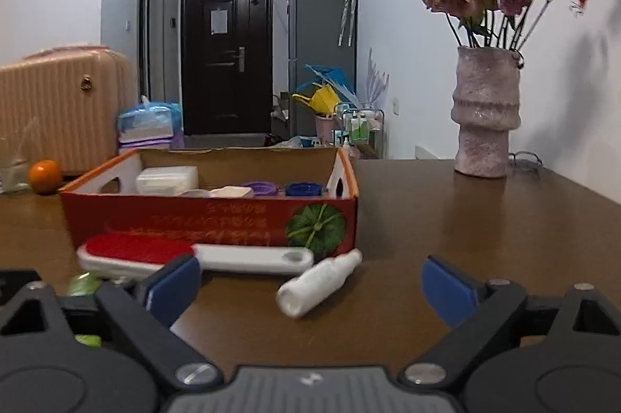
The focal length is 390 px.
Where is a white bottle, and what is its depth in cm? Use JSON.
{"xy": [301, 294], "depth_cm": 29.0}
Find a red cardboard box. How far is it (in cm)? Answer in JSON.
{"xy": [102, 202], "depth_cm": 36.5}
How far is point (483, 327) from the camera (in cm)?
7.0
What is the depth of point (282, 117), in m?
4.185
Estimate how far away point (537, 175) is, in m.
0.687
